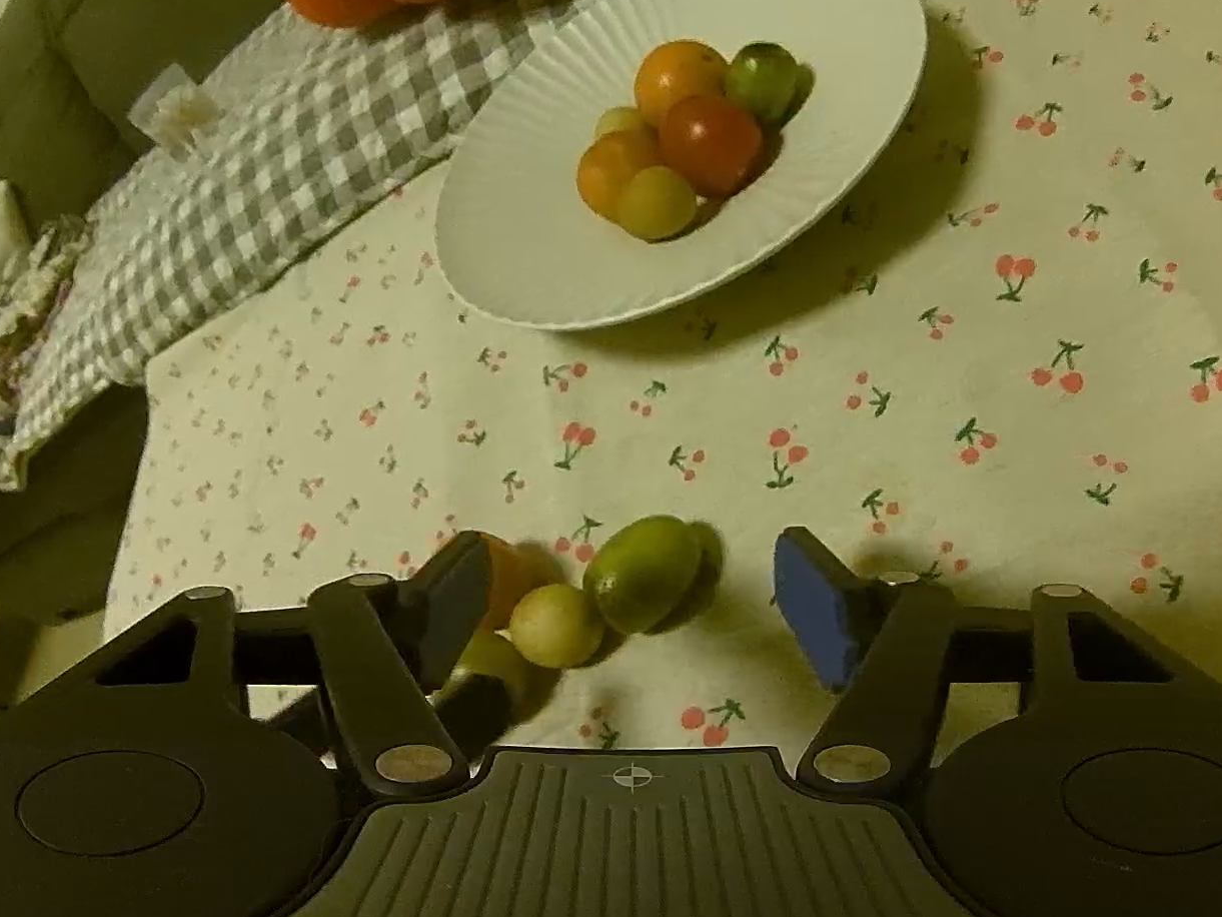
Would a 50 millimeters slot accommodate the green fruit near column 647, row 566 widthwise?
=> yes
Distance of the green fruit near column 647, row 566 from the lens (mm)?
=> approximately 192 millimeters
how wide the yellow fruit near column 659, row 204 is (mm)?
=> approximately 25 millimeters
